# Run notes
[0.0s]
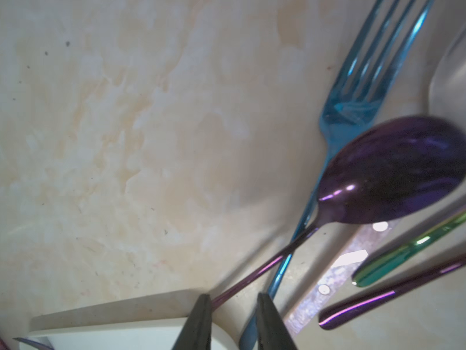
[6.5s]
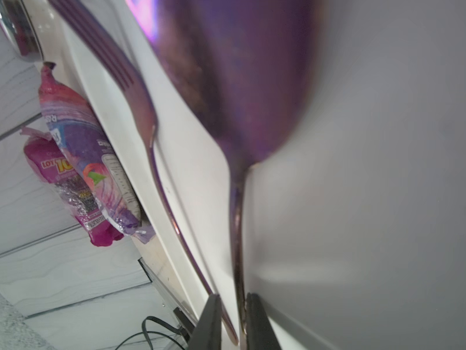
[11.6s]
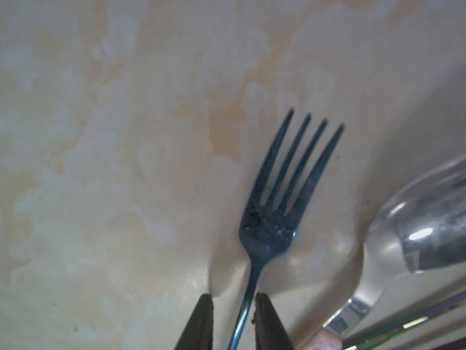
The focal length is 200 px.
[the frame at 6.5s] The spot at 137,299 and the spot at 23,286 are 0.21 m apart.
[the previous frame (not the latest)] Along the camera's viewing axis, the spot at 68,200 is 0.26 m out.
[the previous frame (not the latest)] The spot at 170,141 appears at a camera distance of 0.07 m.
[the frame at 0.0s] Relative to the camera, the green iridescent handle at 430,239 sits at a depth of 0.09 m.
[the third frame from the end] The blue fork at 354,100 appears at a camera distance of 0.09 m.
